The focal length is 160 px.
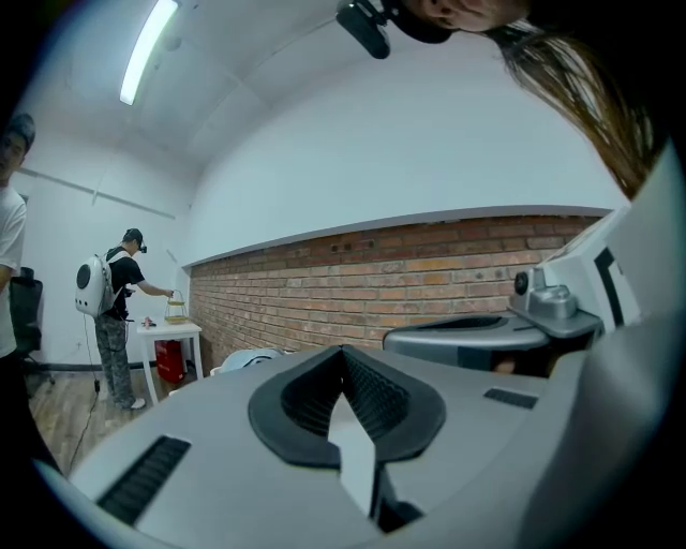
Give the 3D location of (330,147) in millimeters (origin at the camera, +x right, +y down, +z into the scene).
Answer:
(-59, -662, 734)

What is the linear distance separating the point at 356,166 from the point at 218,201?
145.4 centimetres

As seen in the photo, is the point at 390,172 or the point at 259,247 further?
the point at 259,247

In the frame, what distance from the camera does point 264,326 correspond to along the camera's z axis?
98.4 centimetres

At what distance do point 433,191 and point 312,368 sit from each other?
646 millimetres

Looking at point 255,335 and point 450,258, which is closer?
point 450,258

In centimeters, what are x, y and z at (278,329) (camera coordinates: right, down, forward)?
(-39.2, 35.8, 92.5)

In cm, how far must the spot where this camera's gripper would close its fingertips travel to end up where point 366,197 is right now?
62.3

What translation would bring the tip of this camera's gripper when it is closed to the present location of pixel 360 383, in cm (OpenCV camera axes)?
(0.3, 1.2, -2.7)

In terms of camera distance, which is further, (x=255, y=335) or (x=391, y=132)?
(x=255, y=335)

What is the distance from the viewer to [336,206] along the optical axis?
673mm

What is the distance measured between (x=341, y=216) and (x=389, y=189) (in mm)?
223

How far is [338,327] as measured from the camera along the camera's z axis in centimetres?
75.6

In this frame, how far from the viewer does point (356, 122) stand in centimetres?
68.2

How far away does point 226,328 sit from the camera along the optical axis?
119.9 cm

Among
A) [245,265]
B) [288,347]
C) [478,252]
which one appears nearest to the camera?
[478,252]

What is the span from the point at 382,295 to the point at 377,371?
2.092 ft

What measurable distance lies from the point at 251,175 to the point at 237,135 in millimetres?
1184

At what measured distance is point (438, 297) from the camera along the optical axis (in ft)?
1.91

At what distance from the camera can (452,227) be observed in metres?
0.59

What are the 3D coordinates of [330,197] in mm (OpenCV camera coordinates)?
(-51, -335, 692)

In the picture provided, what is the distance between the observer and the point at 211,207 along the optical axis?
134.8cm

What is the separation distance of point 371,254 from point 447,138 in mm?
608

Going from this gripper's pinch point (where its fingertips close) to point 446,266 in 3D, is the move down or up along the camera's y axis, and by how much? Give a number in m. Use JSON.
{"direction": "up", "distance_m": 0.075}

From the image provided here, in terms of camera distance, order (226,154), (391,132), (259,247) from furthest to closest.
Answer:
(226,154) > (259,247) > (391,132)

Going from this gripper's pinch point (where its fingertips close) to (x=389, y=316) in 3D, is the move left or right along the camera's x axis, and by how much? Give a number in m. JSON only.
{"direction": "right", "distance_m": 0.195}

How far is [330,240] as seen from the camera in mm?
838
